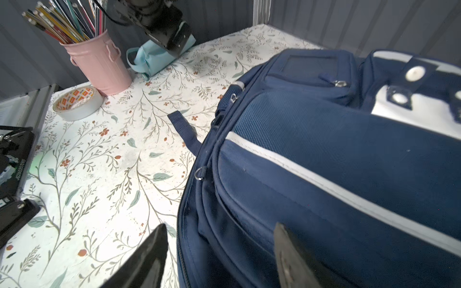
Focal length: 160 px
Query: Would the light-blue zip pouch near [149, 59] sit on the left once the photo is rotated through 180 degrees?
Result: no
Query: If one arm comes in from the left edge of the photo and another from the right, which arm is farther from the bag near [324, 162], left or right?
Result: left
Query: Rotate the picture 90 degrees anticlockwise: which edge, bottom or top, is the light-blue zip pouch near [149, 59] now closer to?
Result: bottom
